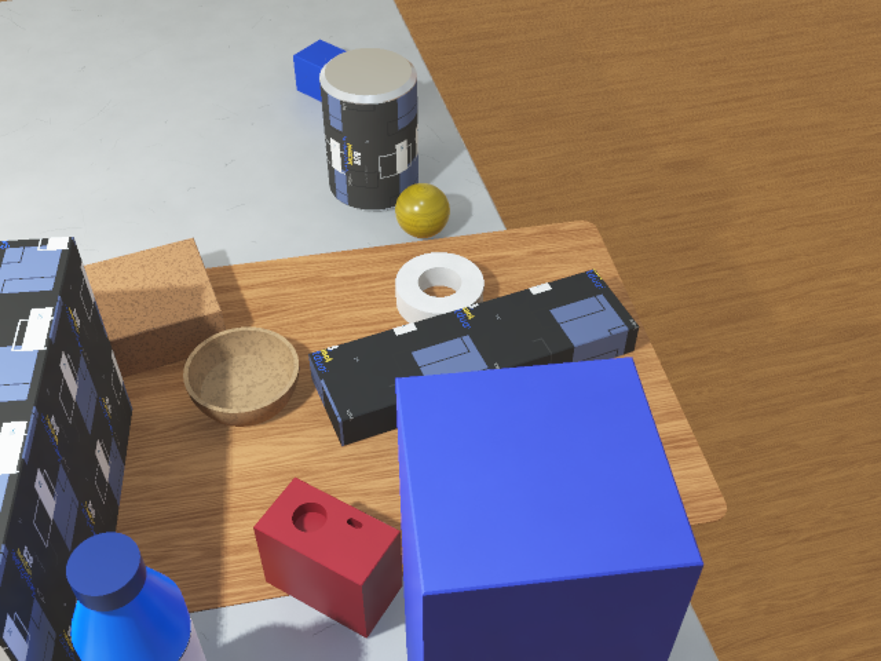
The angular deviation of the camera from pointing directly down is 44°.
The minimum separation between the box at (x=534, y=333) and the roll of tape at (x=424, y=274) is 5 mm.
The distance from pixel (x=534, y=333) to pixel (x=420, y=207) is 146 mm.
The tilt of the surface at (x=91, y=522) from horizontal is 90°.
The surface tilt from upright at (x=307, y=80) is 0°.
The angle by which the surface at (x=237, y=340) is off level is 78°.
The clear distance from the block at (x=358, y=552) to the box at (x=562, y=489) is 22 mm.
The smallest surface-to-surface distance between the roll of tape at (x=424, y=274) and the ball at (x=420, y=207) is 25 mm.
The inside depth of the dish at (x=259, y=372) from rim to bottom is 20 mm.
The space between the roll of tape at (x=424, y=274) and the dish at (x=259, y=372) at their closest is 88 mm.
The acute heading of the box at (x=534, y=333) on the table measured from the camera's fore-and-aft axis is 67°.
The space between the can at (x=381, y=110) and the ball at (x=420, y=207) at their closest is 13 mm.
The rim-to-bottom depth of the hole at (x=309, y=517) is 10 mm.
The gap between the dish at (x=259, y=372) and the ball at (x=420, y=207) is 144 mm.
